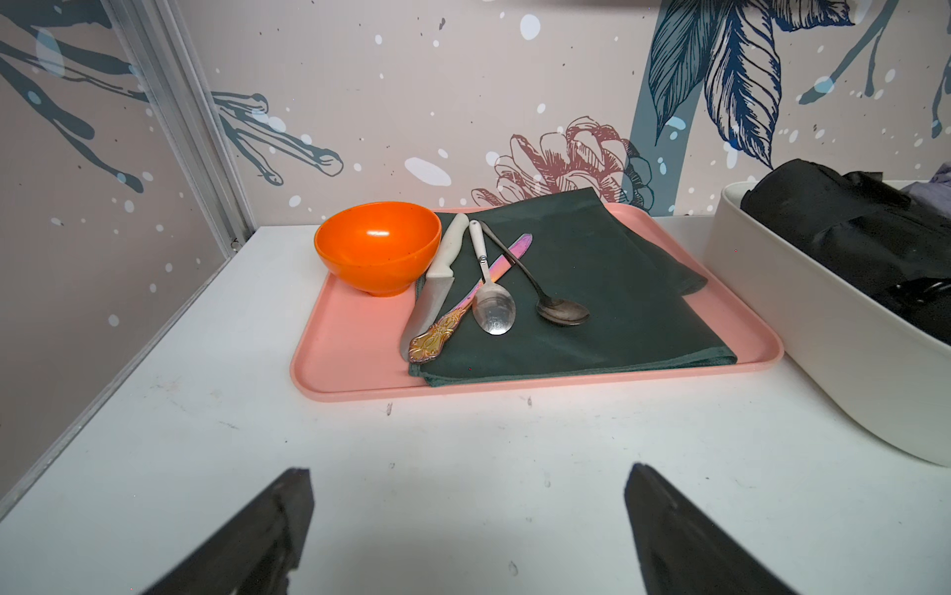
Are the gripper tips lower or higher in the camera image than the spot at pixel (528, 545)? higher
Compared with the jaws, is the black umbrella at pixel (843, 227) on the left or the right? right
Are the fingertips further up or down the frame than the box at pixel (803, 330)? down
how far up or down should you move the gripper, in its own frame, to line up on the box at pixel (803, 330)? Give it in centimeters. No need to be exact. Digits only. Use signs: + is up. -5
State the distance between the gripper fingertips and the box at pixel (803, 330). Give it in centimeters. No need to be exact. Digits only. 29
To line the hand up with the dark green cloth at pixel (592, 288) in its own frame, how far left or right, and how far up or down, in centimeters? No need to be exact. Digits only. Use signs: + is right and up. [12, -5]
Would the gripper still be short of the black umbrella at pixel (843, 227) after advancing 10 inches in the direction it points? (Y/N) N
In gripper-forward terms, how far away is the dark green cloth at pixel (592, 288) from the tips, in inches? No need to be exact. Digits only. 9
